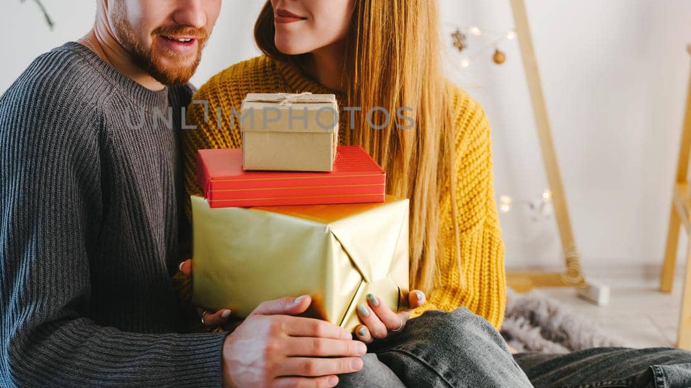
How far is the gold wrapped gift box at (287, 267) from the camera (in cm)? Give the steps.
Edge pixels: (191, 257), (409, 260)
Physical size ≈ 25.2 cm
Apparent size = √((409 - 191)² + (260 - 257)²) = 218 px
Focal length ≈ 870 px
Depth = focal length × physical size / apparent size = 870 × 25.2 / 218 = 100.6 cm
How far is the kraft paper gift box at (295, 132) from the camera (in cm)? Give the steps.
Edge pixels: (240, 129), (338, 129)
Physical size ≈ 11.5 cm
Apparent size = 338 - 240 = 98 px
Depth = focal length × physical size / apparent size = 870 × 11.5 / 98 = 102.1 cm
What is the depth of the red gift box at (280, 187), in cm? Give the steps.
Edge pixels: (199, 180), (385, 174)
Physical size ≈ 21.7 cm
Apparent size = √((385 - 199)² + (180 - 174)²) = 186 px
Depth = focal length × physical size / apparent size = 870 × 21.7 / 186 = 101.5 cm
